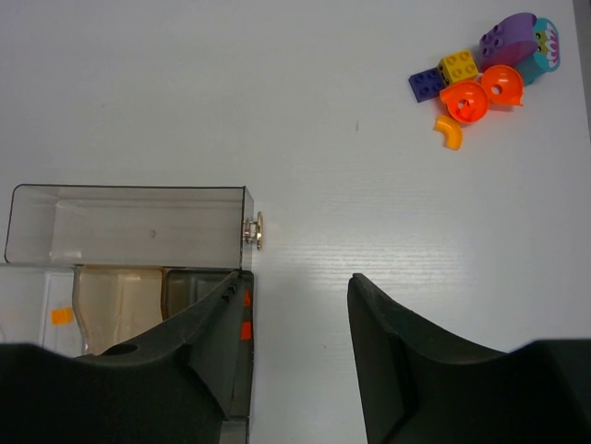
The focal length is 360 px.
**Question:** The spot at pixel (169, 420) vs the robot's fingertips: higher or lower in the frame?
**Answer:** Lower.

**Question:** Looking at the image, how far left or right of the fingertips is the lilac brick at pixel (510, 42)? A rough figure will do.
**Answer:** Right 22 cm.

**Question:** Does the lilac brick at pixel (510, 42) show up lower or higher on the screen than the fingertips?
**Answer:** Higher.

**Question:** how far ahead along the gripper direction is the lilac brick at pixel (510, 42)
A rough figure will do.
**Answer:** 30 cm.

